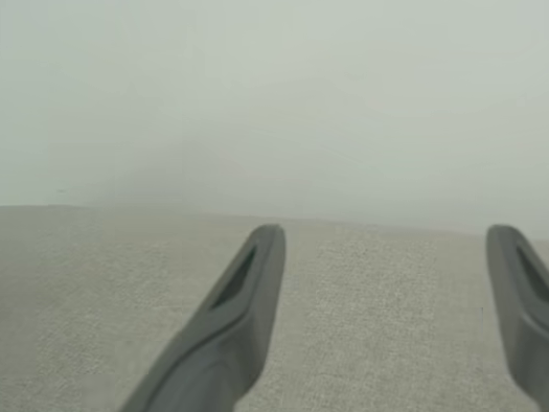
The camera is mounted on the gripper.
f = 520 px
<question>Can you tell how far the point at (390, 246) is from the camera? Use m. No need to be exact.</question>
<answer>About 0.45 m</answer>
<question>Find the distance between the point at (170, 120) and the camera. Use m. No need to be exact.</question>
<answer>About 0.75 m</answer>
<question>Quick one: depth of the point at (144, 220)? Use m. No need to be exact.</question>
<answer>About 0.60 m</answer>
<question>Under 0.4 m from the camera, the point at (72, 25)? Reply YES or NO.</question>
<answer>NO</answer>
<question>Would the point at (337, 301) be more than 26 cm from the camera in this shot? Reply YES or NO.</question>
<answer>YES</answer>
